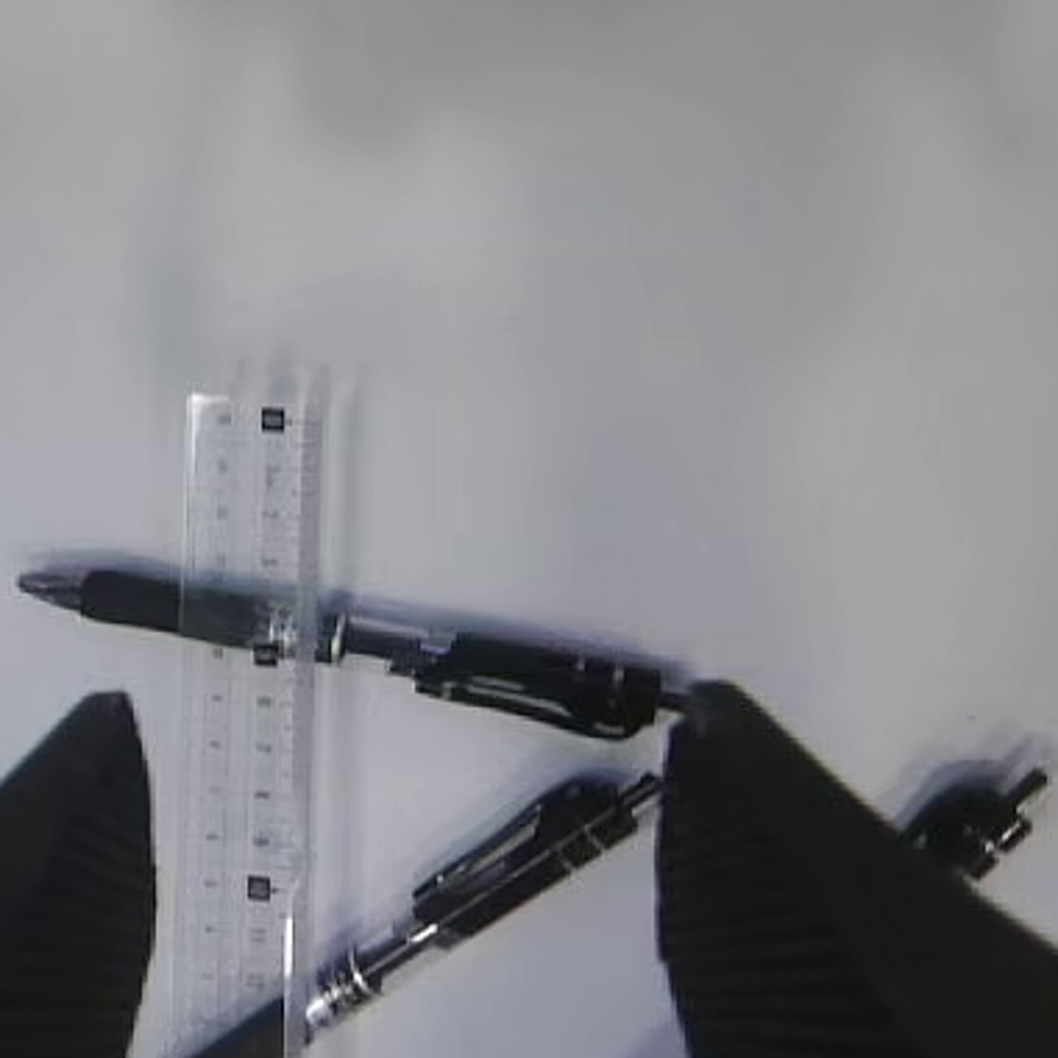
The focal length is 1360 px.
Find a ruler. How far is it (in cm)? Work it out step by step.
Pixel: (243, 945)
Edge pixels: (188, 755), (310, 757)
Size in the image = √((310 - 188)² + (757 - 755)²) = 122 px
Real size ≈ 2.8 cm
Depth = focal length × real size / size in the image = 1360 × 2.8 / 122 = 31.2 cm
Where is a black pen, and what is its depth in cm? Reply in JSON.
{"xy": [577, 689], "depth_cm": 27.8}
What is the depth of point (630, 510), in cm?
28.2
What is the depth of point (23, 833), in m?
0.09
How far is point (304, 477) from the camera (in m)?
0.29
